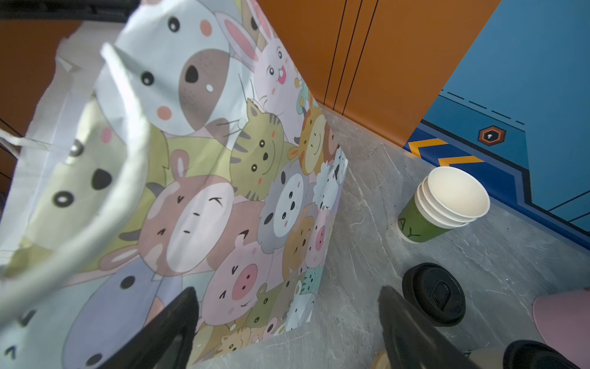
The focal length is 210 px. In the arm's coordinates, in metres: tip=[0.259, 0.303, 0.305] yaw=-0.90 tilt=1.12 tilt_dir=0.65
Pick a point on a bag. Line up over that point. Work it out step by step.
Bag: at (238, 176)
Where the gripper would land: (283, 328)
Error right in the image: about -0.034 m
Error up in the image: about 0.067 m
Image right, in the arm's axes = (cos(yaw), sin(yaw)) = (cos(-0.90), sin(-0.90)) = (0.622, -0.783)
Image up, in the arm's axes = (-sin(yaw), cos(yaw)) = (0.783, 0.622)
Move = error right * image right + error up * image up = -0.034 * (0.622, -0.783) + 0.067 * (0.783, 0.622) = (0.031, 0.068) m
New position = tip + move = (0.259, 0.303) + (0.031, 0.068) = (0.290, 0.371) m
Length of the move = sqrt(0.031^2 + 0.068^2) = 0.075 m
Lined up already (within 0.02 m)? 0.075 >= 0.02, so no
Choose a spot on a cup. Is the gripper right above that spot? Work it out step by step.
Cup: at (451, 196)
Where the gripper would land: (283, 328)
Error right in the image: about 0.282 m
Error up in the image: about 0.176 m
Image right, in the arm's axes = (cos(yaw), sin(yaw)) = (cos(-0.90), sin(-0.90)) = (0.622, -0.783)
Image up, in the arm's axes = (-sin(yaw), cos(yaw)) = (0.783, 0.622)
Move = error right * image right + error up * image up = 0.282 * (0.622, -0.783) + 0.176 * (0.783, 0.622) = (0.313, -0.111) m
New position = tip + move = (0.259, 0.303) + (0.313, -0.111) = (0.572, 0.192) m
Length of the move = sqrt(0.313^2 + (-0.111)^2) = 0.332 m
Lined up (within 0.02 m)? 0.332 >= 0.02, so no
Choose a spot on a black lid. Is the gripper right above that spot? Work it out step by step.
Black lid: at (431, 287)
Where the gripper would land: (283, 328)
Error right in the image: about 0.243 m
Error up in the image: about 0.060 m
Image right, in the arm's axes = (cos(yaw), sin(yaw)) = (cos(-0.90), sin(-0.90)) = (0.622, -0.783)
Image up, in the arm's axes = (-sin(yaw), cos(yaw)) = (0.783, 0.622)
Move = error right * image right + error up * image up = 0.243 * (0.622, -0.783) + 0.060 * (0.783, 0.622) = (0.198, -0.153) m
New position = tip + move = (0.259, 0.303) + (0.198, -0.153) = (0.457, 0.150) m
Length of the move = sqrt(0.198^2 + (-0.153)^2) = 0.250 m
Lined up (within 0.02 m)? 0.250 >= 0.02, so no
